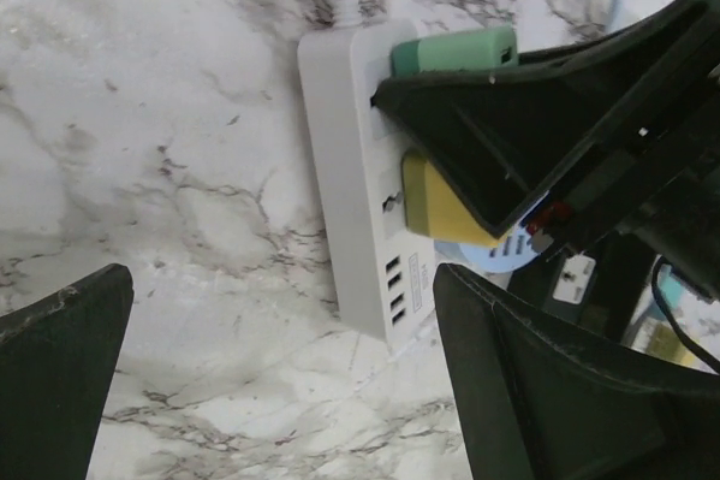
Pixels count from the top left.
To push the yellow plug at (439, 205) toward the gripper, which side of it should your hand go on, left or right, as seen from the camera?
Right.
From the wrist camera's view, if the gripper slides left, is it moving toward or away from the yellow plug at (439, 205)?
Away from.
